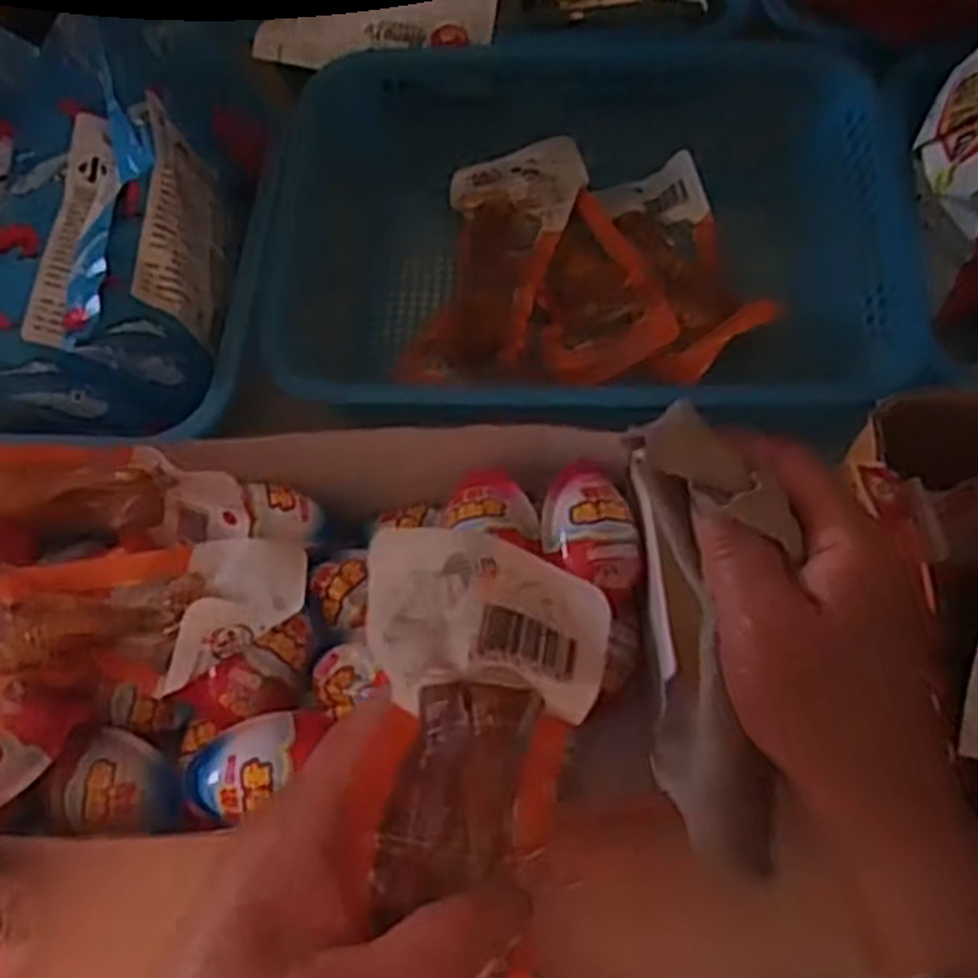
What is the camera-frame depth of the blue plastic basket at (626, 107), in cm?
58.4
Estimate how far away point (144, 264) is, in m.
0.505
